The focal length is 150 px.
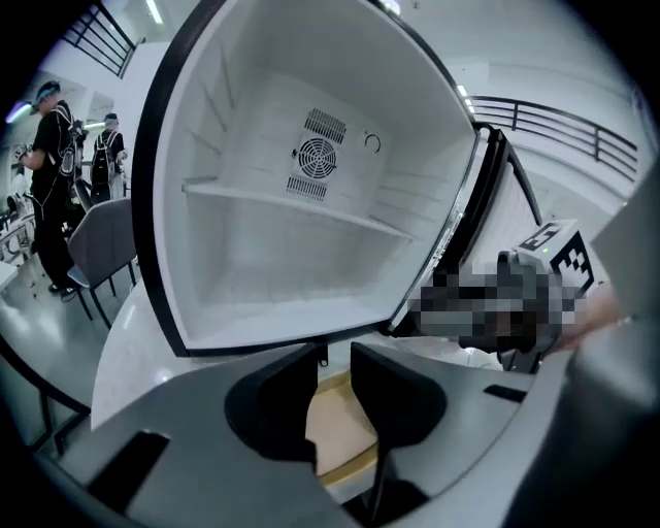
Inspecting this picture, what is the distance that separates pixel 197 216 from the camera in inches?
5.73

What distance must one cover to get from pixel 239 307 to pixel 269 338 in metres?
0.07

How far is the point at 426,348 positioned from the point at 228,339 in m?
0.43

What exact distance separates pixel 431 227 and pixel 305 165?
0.887ft

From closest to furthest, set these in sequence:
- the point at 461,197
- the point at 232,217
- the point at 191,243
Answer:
the point at 191,243, the point at 461,197, the point at 232,217

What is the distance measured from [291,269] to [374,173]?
0.32 metres

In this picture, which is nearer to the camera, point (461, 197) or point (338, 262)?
point (461, 197)

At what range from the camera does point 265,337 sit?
195 millimetres

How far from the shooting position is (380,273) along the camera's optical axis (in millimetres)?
359

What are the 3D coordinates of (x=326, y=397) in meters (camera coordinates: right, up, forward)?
(-0.008, -0.190, 0.185)

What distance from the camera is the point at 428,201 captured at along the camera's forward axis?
26.0cm

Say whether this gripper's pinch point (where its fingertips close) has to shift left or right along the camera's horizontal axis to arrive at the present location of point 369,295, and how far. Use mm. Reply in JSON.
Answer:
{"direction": "right", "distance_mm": 84}

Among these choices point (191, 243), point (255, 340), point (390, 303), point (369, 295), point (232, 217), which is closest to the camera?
point (191, 243)

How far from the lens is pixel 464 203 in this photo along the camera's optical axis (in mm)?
216

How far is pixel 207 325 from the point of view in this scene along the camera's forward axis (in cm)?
17.1

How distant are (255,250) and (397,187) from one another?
35.3 centimetres

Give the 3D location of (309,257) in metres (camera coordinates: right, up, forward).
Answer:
(-0.057, 0.021, 0.398)

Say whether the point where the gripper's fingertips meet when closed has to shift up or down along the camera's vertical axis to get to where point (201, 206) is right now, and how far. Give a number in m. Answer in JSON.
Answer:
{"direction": "up", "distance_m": 0.127}

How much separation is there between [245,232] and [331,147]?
25.1cm

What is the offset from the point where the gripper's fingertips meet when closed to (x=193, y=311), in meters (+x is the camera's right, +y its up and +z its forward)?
(-0.181, -0.005, 0.043)

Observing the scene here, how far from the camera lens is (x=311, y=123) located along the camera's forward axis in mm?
243

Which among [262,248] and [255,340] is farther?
[262,248]

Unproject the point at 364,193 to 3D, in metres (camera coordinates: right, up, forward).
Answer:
(0.083, 0.186, 0.376)

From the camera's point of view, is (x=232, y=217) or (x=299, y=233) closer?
(x=232, y=217)

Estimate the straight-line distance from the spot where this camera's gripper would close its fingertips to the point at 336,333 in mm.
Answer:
169

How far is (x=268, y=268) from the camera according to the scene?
334 mm

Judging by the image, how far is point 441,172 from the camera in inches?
9.12
